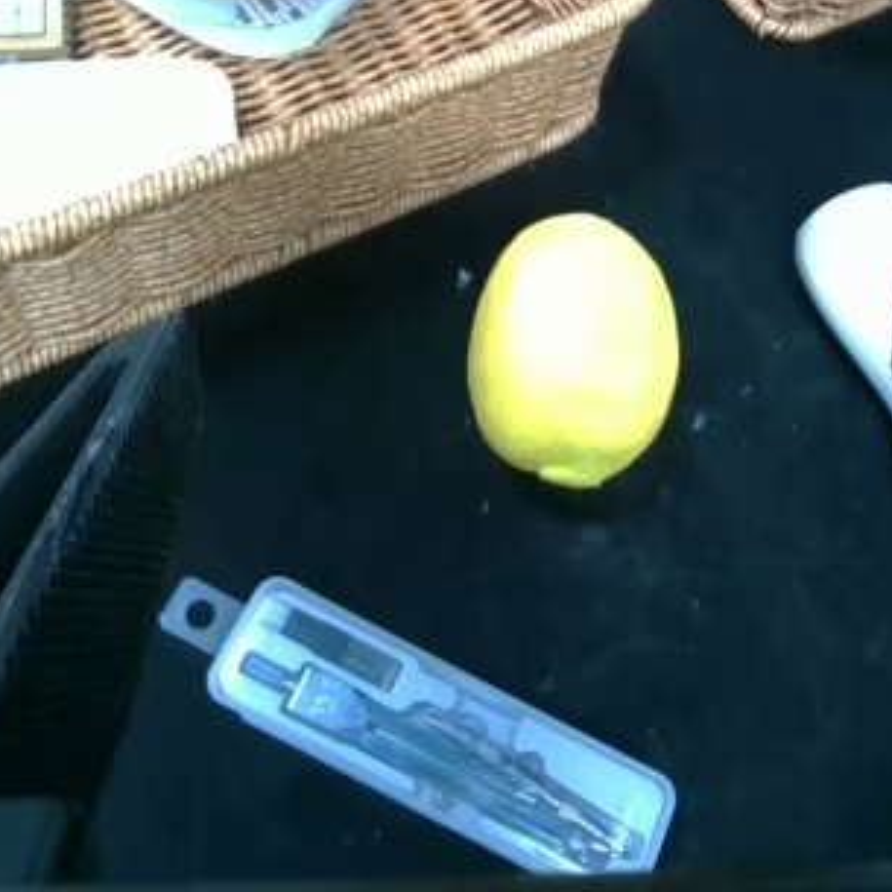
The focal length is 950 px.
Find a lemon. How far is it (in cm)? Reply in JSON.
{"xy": [577, 317], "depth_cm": 25.7}
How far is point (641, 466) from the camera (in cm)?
30.2
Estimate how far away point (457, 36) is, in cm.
35.6
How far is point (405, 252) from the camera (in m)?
0.321
